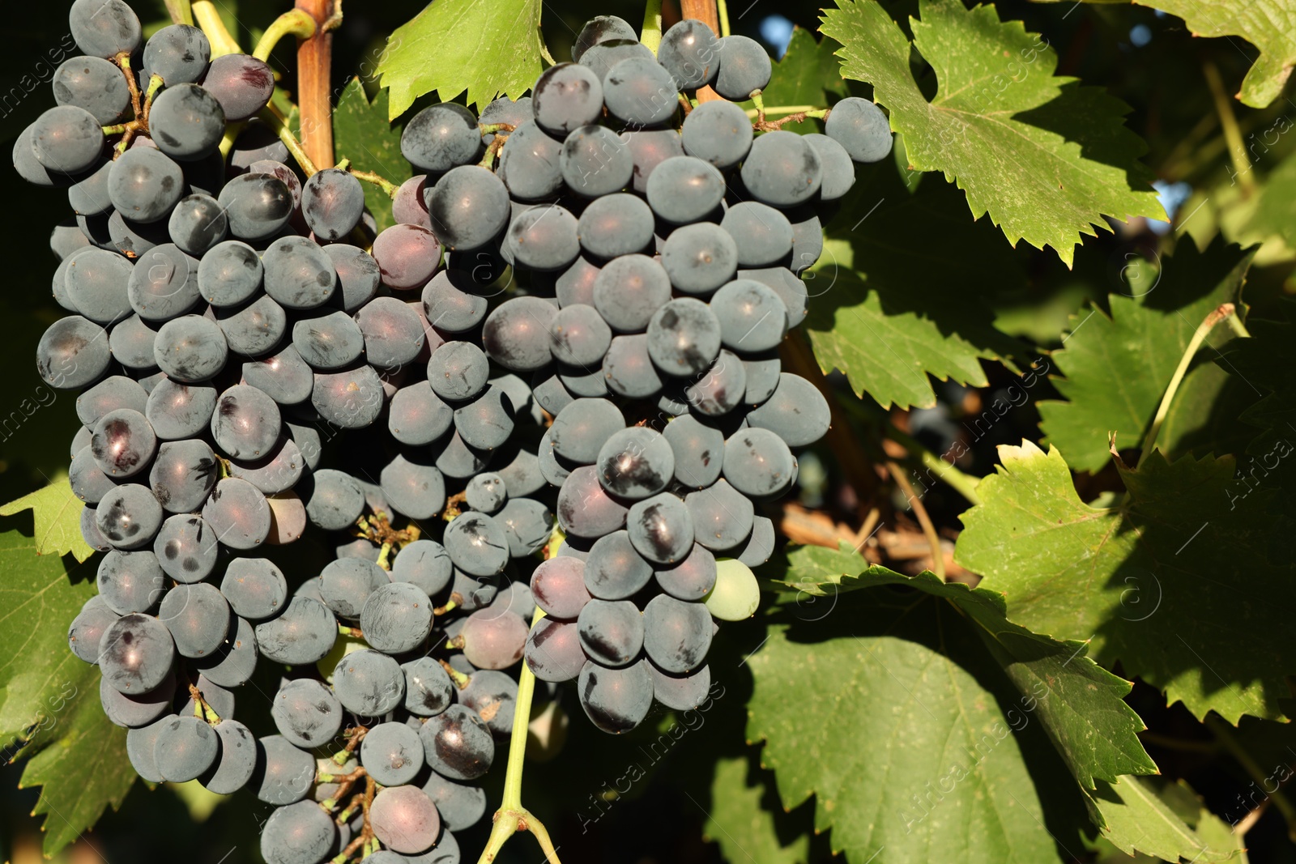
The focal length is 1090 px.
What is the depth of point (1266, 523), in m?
0.263
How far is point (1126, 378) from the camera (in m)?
0.330
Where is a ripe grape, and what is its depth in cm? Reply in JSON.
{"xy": [298, 632], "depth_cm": 23.7}
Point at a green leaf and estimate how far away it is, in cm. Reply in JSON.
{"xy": [1025, 663], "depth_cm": 26.1}
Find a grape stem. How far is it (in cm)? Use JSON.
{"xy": [1183, 371], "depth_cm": 30.1}
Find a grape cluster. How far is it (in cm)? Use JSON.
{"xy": [637, 338], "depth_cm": 22.2}
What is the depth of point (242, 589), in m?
0.232
